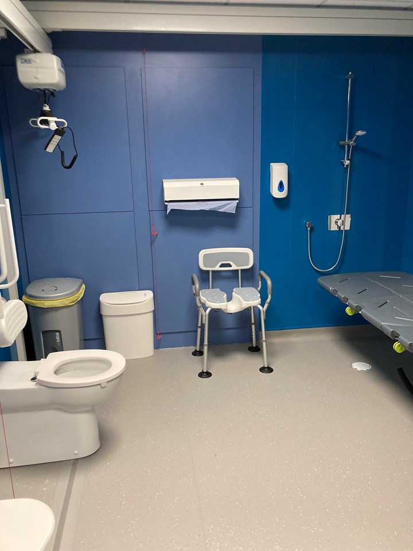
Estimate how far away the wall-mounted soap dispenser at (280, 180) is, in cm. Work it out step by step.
Opposite edges: (279, 162), (279, 198)
True size ~ 26.6 cm
Size in the image = 198 - 162 = 36 px
Focal length ~ 440 px
Distance from the camera = focal length * true size / size in the image = 440 * 26.6 / 36 = 325.1 cm
